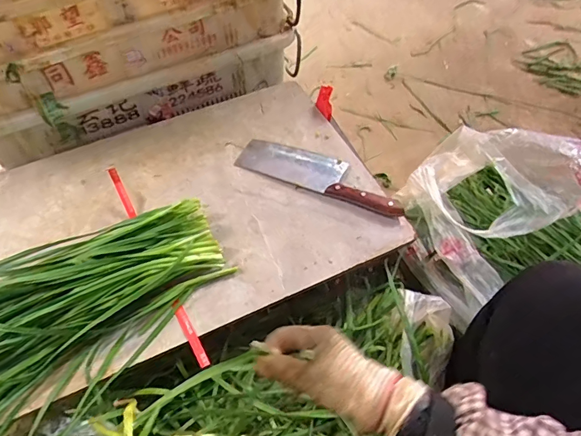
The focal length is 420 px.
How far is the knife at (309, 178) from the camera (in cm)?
69.6
